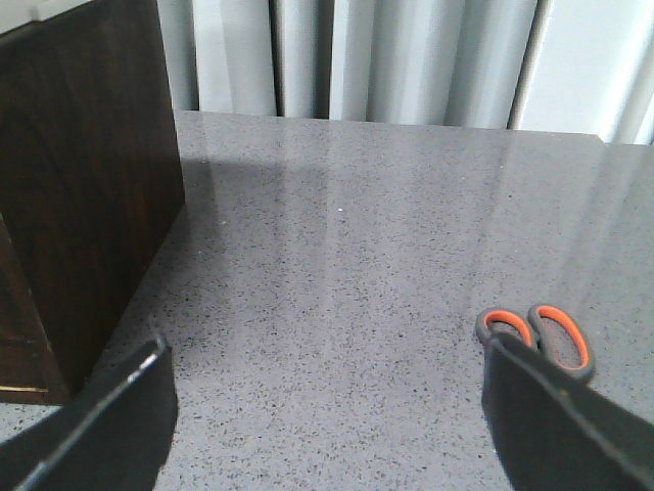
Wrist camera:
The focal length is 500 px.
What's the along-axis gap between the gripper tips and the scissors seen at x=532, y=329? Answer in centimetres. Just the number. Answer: 22.2
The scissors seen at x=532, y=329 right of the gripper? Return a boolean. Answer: true
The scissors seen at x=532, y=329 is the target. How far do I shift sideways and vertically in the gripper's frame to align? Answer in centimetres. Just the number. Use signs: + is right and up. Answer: (15.1, -12.5)
